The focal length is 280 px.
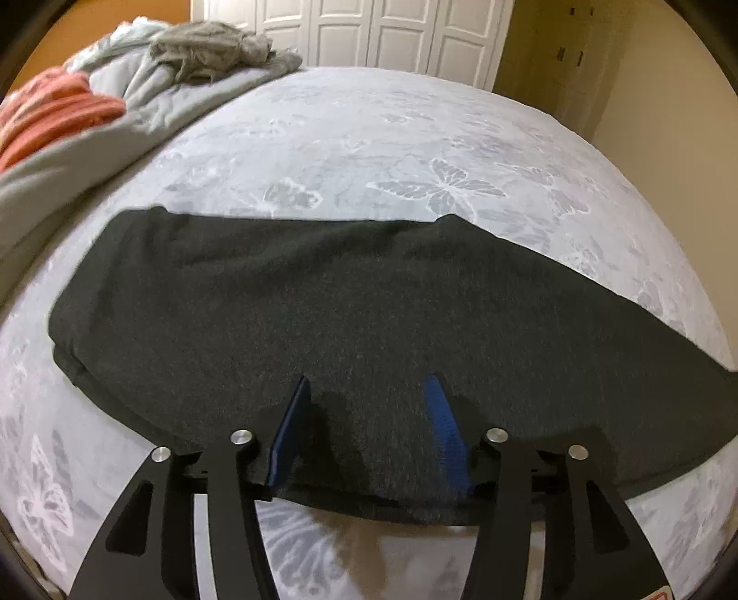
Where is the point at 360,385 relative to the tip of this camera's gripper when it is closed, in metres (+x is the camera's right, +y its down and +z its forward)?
(-0.005, 0.006, 0.019)

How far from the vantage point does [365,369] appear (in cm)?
15.5

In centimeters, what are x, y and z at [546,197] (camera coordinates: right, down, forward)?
(25.4, -16.2, 32.9)

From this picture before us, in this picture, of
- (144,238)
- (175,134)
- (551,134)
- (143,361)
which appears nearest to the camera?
(143,361)

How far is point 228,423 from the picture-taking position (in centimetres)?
12.6

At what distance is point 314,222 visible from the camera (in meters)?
0.219

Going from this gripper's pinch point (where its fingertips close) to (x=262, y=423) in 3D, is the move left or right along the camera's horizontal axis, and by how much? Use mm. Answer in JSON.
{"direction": "left", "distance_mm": 35}

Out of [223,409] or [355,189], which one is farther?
[355,189]

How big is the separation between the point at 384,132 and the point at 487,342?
386 millimetres

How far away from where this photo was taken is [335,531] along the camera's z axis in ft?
0.354

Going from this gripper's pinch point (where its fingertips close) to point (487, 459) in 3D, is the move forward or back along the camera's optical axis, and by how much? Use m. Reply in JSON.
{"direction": "back", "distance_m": 0.066}

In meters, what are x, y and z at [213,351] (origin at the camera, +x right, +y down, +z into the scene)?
(-0.092, 0.024, 0.149)

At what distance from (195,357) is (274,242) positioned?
0.102 metres

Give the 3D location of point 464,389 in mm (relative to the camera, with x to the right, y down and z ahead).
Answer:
(55, 46, 154)

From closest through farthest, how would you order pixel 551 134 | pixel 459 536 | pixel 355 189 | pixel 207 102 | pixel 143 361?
pixel 459 536, pixel 143 361, pixel 355 189, pixel 207 102, pixel 551 134

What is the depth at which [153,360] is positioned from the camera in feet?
0.448

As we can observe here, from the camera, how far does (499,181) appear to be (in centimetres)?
33.1

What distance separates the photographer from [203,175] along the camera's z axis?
11.55 inches

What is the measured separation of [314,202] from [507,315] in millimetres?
198

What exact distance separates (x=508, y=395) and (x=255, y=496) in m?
0.148

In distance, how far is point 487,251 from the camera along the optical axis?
0.213 m

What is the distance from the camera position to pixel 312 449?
0.127 m

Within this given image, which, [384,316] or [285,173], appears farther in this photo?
[285,173]

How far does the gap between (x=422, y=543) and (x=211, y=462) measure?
0.113m

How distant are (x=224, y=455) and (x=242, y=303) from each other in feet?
0.401

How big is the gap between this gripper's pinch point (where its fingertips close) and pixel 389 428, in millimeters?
29

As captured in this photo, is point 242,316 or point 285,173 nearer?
point 242,316
